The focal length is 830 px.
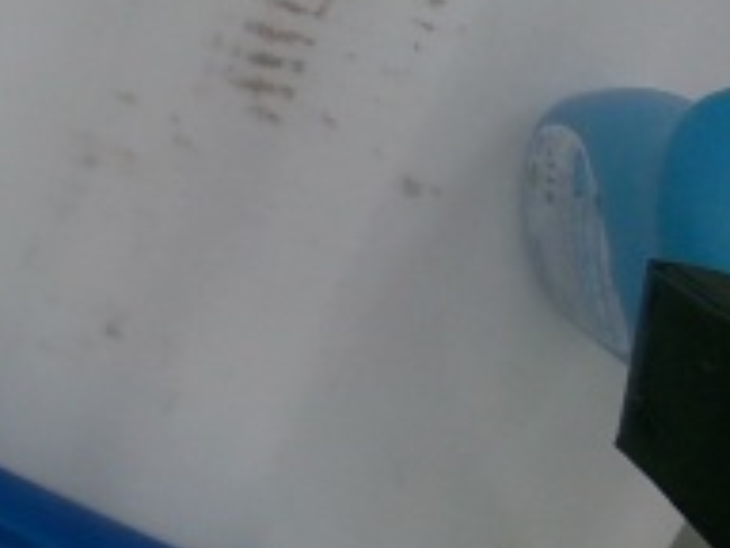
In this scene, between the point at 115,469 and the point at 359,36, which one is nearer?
the point at 359,36

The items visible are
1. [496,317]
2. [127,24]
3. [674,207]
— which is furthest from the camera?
[496,317]

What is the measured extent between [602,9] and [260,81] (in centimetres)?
13.6

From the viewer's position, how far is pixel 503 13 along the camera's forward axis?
0.337 metres

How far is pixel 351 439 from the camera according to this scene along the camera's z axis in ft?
1.214

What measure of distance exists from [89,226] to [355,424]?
0.145 metres

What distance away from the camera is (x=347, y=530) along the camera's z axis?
1.242 ft

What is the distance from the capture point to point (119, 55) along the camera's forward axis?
333 millimetres

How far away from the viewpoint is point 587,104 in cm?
31.2

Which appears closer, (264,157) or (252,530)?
(264,157)

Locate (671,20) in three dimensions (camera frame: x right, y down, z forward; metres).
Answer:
(0.116, -0.098, 0.341)

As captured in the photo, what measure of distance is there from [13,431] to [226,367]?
0.107 metres

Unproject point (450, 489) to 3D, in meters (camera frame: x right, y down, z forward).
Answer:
(0.035, 0.093, 0.376)

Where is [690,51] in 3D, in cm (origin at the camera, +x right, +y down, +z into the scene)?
(12.3, -8.7, 34.3)

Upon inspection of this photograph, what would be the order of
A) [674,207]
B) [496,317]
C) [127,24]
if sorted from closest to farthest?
[674,207], [127,24], [496,317]

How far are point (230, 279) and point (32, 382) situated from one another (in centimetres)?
10.5

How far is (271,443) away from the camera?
0.369 metres

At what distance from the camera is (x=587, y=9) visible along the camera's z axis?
338 mm

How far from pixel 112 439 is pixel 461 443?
155 millimetres

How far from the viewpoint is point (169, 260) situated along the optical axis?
351mm

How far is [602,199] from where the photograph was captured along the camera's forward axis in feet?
0.802

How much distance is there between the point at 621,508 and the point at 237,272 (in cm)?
19.2

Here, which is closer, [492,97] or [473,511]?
[492,97]
